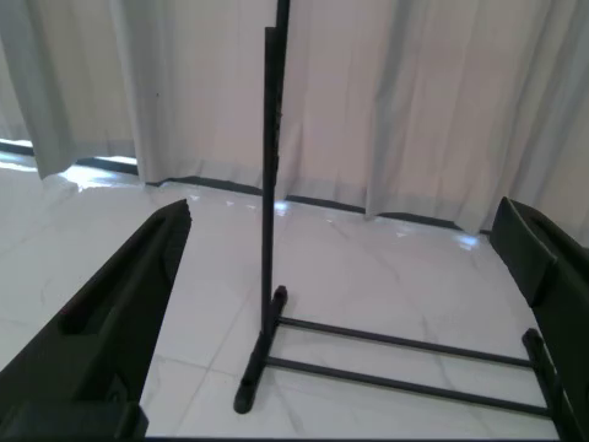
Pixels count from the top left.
<question>Need the farther of the point at (239,383) and the point at (417,19) from the camera.</question>
<answer>the point at (417,19)</answer>
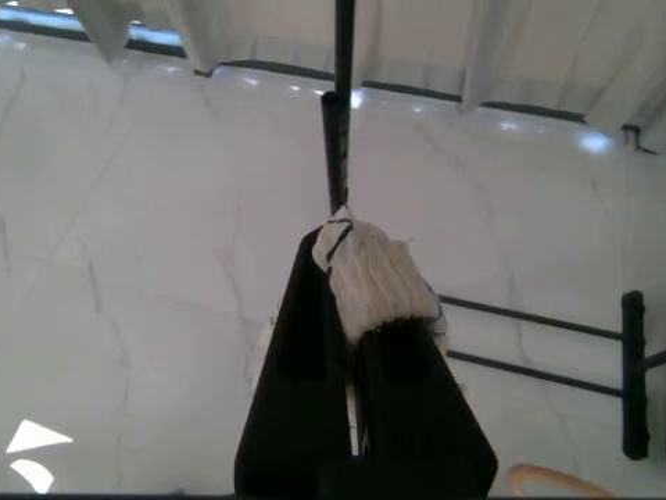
<question>Need the farther of the point at (3,313) and the point at (211,456) from the camera.</question>
<answer>the point at (3,313)</answer>
